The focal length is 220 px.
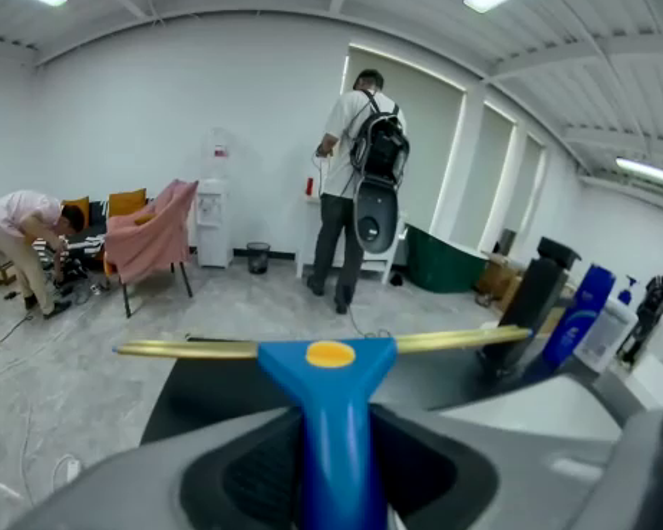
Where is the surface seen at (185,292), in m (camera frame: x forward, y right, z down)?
(1.524, -1.160, 0.187)

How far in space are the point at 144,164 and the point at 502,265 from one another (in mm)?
4123

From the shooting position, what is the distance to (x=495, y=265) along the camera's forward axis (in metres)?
2.318

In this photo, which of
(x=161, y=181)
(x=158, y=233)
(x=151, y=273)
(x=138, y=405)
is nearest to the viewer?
(x=138, y=405)

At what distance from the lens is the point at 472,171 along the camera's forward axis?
2.536m

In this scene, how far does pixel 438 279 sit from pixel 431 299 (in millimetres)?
267

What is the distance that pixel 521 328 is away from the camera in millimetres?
217

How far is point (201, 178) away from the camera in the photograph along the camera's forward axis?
70.95 inches

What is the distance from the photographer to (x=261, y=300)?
1.610m

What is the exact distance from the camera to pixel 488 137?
238.5 centimetres

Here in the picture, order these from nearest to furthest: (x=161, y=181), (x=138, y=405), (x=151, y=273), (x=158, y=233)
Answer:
(x=138, y=405), (x=158, y=233), (x=151, y=273), (x=161, y=181)

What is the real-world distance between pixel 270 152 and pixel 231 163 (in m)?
0.385

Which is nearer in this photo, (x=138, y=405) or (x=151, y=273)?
(x=138, y=405)

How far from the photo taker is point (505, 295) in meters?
2.168

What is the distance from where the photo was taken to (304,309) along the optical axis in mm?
1597

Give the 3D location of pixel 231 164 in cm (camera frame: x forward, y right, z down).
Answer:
(194.9, -95.0, -99.8)

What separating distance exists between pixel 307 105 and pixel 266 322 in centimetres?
204.4

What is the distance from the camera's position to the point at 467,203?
2.694 meters

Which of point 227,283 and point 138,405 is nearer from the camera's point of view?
point 138,405

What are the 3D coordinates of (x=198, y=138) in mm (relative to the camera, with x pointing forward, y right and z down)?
(1841, -1280, -1286)

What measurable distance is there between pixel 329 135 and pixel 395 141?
396 millimetres

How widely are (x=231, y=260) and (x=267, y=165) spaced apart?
103.9cm

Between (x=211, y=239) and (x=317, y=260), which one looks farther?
(x=211, y=239)
